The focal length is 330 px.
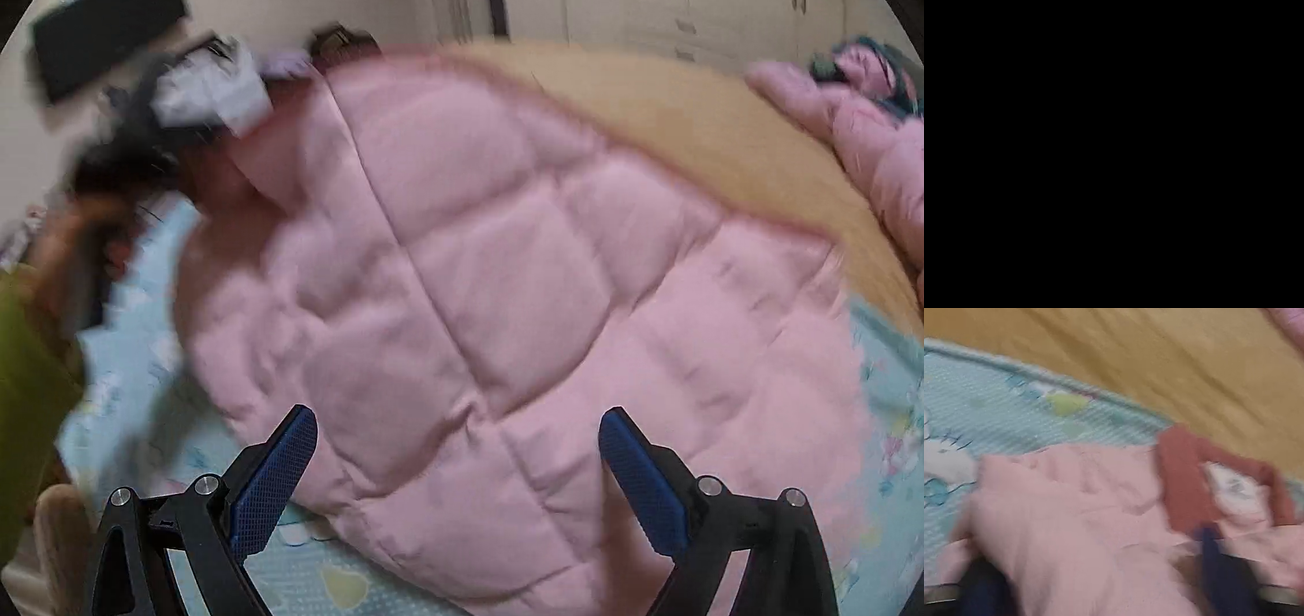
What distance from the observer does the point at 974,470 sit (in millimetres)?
269

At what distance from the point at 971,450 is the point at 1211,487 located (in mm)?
251

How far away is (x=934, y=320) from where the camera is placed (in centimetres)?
33.8

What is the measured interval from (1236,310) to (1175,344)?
596mm

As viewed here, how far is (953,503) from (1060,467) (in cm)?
9.5

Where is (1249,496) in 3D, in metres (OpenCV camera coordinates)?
(0.168, 0.043, 0.385)

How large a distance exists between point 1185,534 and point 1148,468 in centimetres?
7.3

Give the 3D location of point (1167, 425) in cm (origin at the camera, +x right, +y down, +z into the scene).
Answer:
(6.6, -4.5, 40.7)

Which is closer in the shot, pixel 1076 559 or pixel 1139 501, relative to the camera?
pixel 1076 559

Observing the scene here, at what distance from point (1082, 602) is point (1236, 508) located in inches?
12.42

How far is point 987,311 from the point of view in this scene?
0.393 m

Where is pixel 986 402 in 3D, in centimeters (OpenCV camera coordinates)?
(-12.6, -5.8, 30.9)

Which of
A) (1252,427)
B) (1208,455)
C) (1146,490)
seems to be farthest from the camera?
(1252,427)

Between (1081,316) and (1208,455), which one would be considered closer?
(1208,455)

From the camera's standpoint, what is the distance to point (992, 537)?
93mm

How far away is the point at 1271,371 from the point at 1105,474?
2.264ft

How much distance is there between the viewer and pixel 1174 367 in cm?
51.6

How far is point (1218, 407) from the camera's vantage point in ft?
1.681

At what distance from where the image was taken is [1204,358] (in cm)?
60.0

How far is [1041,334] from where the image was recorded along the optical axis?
41.2 cm

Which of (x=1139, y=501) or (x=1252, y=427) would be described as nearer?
(x=1139, y=501)

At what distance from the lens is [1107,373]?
1.375 ft

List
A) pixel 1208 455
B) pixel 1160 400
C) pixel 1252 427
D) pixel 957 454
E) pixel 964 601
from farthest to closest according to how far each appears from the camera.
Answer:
pixel 1252 427 > pixel 1160 400 > pixel 1208 455 > pixel 957 454 > pixel 964 601
